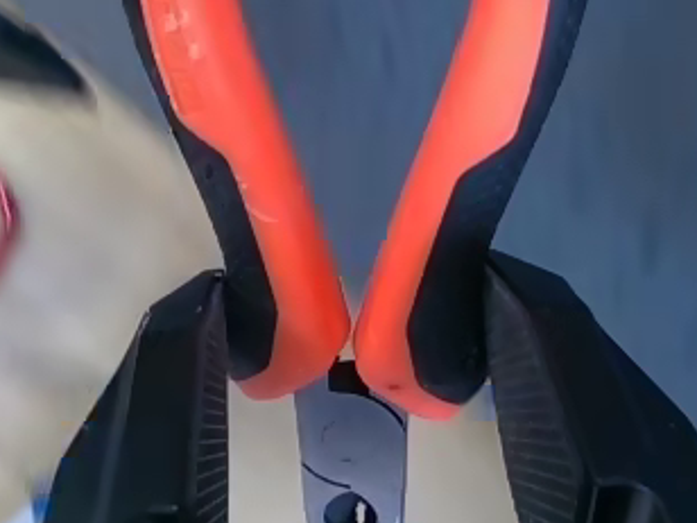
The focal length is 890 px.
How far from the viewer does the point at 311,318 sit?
0.396 ft

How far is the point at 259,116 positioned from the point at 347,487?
5.9cm

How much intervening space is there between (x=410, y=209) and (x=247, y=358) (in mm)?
31

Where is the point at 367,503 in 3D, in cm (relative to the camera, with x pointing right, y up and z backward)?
(0.3, -3.7, -13.7)

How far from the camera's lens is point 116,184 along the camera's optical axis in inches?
16.15

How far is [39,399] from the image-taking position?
35.0 centimetres

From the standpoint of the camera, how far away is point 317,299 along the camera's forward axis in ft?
0.40

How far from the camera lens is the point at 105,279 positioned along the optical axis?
1.254 feet

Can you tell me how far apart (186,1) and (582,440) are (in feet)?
0.21

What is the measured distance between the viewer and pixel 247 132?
11.2cm

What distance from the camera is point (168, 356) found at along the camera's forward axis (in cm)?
10.0

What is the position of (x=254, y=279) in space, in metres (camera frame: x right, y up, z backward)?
(-0.013, -0.002, -0.118)

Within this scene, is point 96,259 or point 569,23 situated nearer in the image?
point 569,23

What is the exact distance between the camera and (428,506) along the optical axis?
339 mm

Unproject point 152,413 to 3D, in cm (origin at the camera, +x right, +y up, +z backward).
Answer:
(-2.0, -1.6, -9.2)

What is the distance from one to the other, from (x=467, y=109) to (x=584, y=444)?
42mm

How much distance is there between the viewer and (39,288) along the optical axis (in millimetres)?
376

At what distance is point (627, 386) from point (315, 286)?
43 millimetres

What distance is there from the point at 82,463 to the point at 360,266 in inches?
11.40
